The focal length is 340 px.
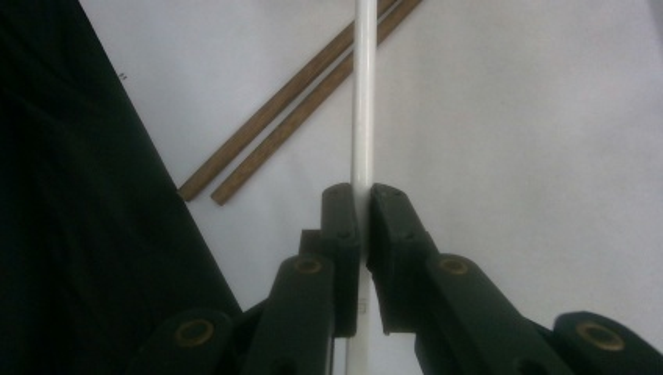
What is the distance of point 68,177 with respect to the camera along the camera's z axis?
18.0cm

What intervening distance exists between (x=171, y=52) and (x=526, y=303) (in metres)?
0.209

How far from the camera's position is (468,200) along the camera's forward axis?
0.166 m

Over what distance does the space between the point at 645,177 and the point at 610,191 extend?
20 mm

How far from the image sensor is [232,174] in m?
0.152

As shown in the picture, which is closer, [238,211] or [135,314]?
[238,211]

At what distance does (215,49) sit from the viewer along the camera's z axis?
149 millimetres

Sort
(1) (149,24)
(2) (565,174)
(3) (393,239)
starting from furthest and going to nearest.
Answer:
(2) (565,174), (1) (149,24), (3) (393,239)

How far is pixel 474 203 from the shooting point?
166 mm

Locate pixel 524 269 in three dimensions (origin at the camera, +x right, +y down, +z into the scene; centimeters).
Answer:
(9.8, 4.2, 17.1)

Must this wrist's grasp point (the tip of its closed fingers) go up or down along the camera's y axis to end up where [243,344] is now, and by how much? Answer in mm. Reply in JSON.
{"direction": "down", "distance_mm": 21}

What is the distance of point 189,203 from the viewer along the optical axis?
15.4 cm

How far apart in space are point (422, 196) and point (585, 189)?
0.085 metres

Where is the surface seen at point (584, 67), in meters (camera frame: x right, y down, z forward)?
(0.124, -0.059, 0.165)

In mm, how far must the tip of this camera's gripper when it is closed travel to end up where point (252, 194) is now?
63

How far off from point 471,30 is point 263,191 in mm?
123

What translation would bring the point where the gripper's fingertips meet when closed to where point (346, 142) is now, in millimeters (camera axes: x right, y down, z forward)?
(-2, -27, 46)

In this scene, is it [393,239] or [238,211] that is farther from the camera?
[238,211]

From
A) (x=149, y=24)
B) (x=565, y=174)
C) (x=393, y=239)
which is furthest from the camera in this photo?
(x=565, y=174)

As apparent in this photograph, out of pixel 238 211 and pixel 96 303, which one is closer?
pixel 238 211

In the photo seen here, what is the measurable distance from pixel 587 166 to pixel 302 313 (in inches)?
7.00

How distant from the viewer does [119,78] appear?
14.7cm

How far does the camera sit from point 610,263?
0.575 ft

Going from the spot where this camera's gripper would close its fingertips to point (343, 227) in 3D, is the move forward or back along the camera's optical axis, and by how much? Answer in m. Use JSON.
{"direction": "back", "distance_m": 0.034}

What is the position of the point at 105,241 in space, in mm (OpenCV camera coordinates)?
(-121, 29, 180)

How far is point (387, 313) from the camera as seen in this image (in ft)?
0.253

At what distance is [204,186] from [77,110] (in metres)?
0.093
